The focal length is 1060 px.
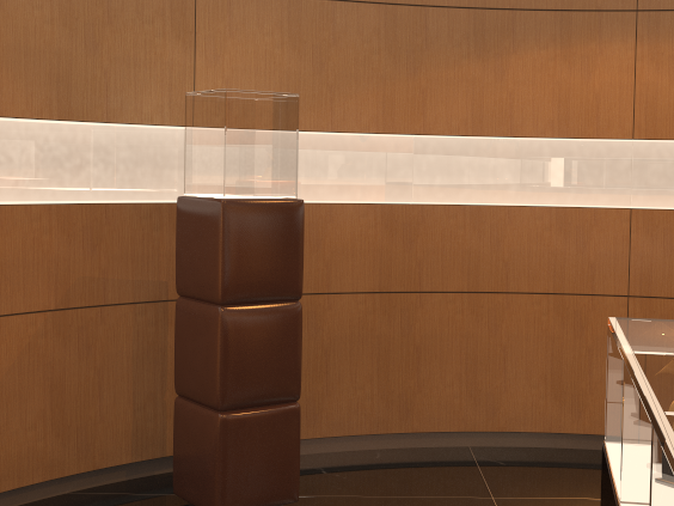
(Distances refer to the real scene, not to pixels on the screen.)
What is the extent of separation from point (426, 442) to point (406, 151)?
5.68 feet

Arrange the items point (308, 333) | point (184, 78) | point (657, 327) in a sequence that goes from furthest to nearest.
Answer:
point (308, 333), point (184, 78), point (657, 327)

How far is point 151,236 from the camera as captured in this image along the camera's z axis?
5.55 m

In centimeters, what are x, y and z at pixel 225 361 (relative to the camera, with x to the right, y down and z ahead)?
(-51, 49, 488)

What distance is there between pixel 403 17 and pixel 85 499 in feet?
10.2

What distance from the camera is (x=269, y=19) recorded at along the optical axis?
5.80m

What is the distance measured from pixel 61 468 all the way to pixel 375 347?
1.88 m

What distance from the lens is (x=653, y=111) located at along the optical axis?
607 cm

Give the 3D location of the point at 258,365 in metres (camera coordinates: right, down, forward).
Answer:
(-0.36, 0.52, 4.97)

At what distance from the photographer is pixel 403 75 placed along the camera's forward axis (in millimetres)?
6083

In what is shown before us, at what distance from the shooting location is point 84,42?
17.1 ft

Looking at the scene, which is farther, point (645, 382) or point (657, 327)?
point (657, 327)

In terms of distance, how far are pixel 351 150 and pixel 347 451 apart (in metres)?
1.75

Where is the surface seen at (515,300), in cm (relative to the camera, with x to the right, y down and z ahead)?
(106, 28, 626)

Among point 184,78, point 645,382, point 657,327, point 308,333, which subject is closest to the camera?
point 645,382

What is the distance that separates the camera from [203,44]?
222 inches

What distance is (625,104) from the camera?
610 cm

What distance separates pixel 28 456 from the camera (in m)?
5.16

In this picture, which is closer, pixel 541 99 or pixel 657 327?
pixel 657 327

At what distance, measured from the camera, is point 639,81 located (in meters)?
6.07

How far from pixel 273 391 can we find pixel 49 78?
1835 millimetres

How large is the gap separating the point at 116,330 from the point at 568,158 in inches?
108
